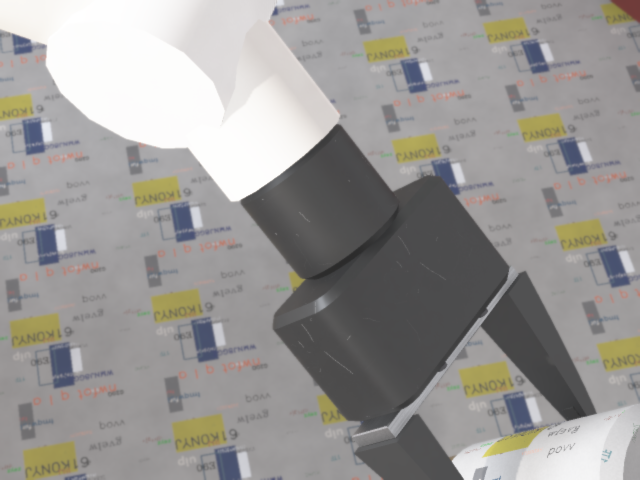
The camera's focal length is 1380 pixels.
how far the surface at (345,426) from the surface at (548,327)
[millimeters] A rough figure will do. Tell me briefly.
Answer:
My estimate is 1127 mm.
Is the surface at (62,117) at less than 5000 mm from the camera? Write 1 for yes and 0 for no.
Answer:
1
Along the viewing direction, how far away is the surface at (282,117)? [millimeters] A rough figure will do. Tell me briefly.
Answer:
The depth is 507 mm.
Range to the surface at (520,257)? [millimeters] A rough figure will do. Tell me briefly.
Answer:
Close to 1819 mm.
I'm trying to tell which is farther from the camera, the surface at (548,327) or the surface at (345,426). Tell me briefly.
Answer:
The farther one is the surface at (345,426).
Quick one: depth of the surface at (359,431)? [millimeters] A rough figure will do. Tell me briefly.
Answer:
About 528 mm from the camera.
